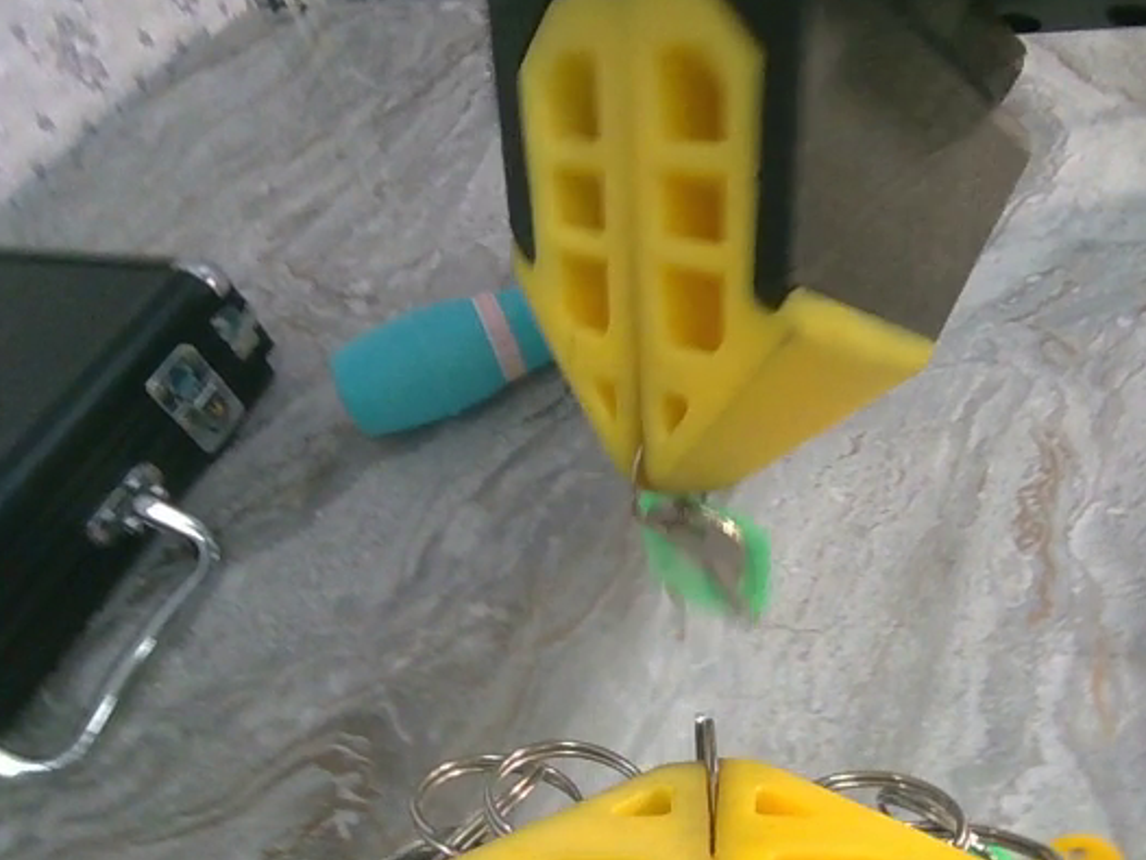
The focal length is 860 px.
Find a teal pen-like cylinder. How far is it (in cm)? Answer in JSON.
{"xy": [445, 358], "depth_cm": 33.1}
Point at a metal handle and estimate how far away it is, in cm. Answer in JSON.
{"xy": [133, 510], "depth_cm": 31.9}
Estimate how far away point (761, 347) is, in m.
0.096
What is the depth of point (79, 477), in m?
0.307
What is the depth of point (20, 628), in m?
0.295
